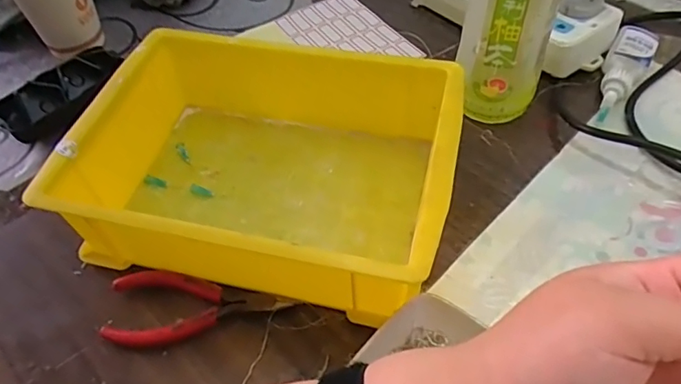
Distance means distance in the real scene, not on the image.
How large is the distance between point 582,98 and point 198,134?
0.32 m

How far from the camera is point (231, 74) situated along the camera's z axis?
1.395 feet

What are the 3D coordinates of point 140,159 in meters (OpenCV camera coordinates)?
(-0.155, -0.025, 0.406)

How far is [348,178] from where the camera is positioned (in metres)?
0.40

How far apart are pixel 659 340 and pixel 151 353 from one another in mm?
271

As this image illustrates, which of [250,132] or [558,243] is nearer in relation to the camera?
[558,243]

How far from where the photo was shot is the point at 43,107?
444 millimetres

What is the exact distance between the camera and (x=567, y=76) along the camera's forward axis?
1.492ft

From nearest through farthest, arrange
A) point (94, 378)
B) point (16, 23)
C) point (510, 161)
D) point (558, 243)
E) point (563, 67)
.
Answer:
1. point (94, 378)
2. point (558, 243)
3. point (510, 161)
4. point (563, 67)
5. point (16, 23)

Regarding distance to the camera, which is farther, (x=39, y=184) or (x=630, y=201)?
(x=630, y=201)

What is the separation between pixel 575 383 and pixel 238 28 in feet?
1.52

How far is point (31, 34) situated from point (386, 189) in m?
0.38

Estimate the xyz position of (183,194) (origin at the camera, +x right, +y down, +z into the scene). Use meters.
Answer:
(-0.118, 0.002, 0.394)

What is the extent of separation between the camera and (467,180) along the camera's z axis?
15.66 inches

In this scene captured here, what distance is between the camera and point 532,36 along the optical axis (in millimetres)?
373

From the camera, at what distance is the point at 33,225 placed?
0.39 meters

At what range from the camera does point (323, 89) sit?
41.7 cm

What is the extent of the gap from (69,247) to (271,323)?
0.511 ft

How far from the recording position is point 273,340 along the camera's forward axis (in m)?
0.33

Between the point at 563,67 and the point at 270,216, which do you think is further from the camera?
the point at 563,67

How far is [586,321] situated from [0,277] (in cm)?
36.5

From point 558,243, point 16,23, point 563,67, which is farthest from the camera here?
point 16,23

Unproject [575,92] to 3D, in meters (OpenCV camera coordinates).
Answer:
(0.199, -0.085, 0.452)
